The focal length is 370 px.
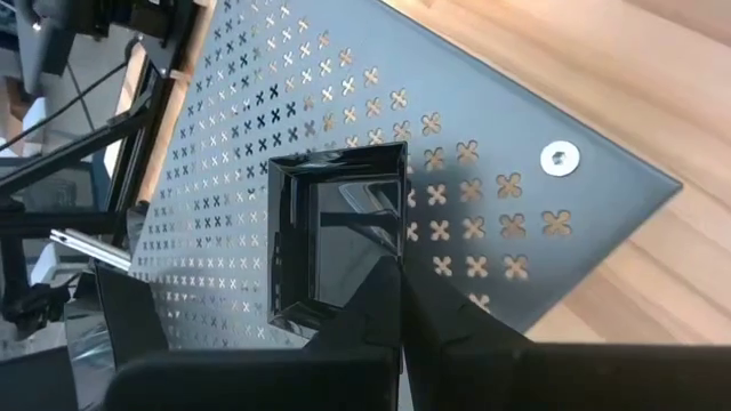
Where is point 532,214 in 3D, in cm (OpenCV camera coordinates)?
(4.4, 0.2, 9.5)

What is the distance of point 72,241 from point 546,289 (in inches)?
28.22

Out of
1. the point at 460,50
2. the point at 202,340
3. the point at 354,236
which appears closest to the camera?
the point at 460,50

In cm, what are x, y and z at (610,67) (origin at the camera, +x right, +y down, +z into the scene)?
(13.1, -7.4, 19.4)

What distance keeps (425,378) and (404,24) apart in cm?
10.6

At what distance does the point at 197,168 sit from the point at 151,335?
0.118m

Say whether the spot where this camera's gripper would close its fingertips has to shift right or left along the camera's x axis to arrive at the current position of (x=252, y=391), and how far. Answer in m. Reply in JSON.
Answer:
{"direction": "left", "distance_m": 0.021}

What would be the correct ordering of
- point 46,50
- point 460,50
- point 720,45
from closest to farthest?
point 460,50, point 720,45, point 46,50

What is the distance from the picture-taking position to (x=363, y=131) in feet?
0.440

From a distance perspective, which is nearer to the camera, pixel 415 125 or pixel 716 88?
pixel 415 125

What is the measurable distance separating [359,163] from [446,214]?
35 mm

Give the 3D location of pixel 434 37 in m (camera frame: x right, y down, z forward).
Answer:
(0.022, -0.053, 0.114)

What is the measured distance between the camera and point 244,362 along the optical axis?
34mm

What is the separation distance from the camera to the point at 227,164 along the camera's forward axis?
193mm

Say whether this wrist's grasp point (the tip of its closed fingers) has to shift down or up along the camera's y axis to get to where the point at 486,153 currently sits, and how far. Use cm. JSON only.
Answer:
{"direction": "up", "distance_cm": 3.4}

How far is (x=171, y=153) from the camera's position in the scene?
23.5 centimetres

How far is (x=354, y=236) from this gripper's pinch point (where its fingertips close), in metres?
0.031

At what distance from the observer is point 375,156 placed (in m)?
0.120

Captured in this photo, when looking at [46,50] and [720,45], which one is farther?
[46,50]

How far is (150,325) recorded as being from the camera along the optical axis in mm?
246

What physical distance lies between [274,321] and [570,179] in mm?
105

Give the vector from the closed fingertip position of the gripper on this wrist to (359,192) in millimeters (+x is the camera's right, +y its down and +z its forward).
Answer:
(-12, -24, 27)

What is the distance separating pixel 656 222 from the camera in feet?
0.609

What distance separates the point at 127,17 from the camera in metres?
0.463

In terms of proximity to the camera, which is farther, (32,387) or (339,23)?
(32,387)

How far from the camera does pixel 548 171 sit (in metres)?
0.092

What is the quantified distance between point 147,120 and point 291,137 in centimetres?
50.0
